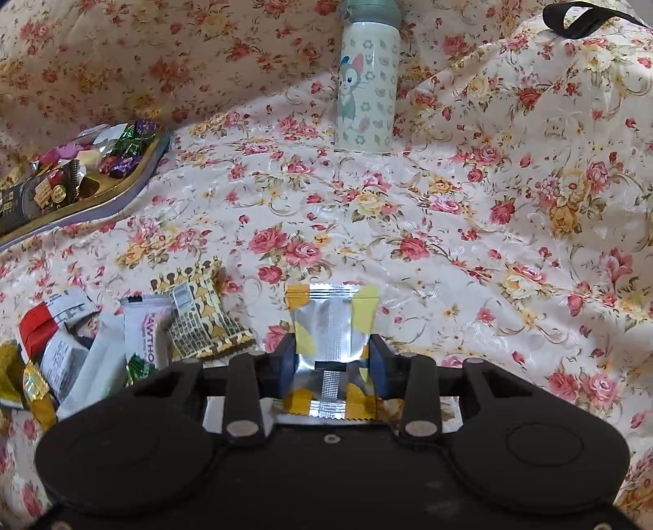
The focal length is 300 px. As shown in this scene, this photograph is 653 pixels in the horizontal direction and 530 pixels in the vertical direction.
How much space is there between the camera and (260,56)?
0.30 metres

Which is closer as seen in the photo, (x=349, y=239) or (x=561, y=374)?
(x=561, y=374)

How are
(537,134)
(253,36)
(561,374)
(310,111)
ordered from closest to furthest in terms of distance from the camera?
(561,374) < (537,134) < (253,36) < (310,111)

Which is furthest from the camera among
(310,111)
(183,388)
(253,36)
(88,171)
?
(310,111)

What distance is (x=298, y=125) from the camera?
1.225 ft

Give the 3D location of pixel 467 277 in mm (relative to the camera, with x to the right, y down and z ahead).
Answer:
(93, 7, 198)

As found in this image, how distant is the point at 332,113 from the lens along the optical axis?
0.36 m

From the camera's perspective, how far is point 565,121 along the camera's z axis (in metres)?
0.18

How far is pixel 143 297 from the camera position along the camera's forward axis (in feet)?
0.49

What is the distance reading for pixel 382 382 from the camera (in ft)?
0.31

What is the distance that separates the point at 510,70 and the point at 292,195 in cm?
24.5

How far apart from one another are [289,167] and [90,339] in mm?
228

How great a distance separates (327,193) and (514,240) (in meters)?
0.16

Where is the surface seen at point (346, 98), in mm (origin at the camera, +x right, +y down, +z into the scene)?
(13, -177, 284)

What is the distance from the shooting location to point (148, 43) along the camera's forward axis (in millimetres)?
236

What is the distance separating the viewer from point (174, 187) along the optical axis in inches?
10.47

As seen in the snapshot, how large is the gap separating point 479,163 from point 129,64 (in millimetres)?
429

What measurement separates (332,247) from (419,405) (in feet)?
0.54

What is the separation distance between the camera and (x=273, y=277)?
0.20 m

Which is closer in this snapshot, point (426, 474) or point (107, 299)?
point (426, 474)

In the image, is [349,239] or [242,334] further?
[349,239]

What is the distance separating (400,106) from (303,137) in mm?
128

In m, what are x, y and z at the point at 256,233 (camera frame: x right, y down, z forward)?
(-0.060, -0.026, 0.229)
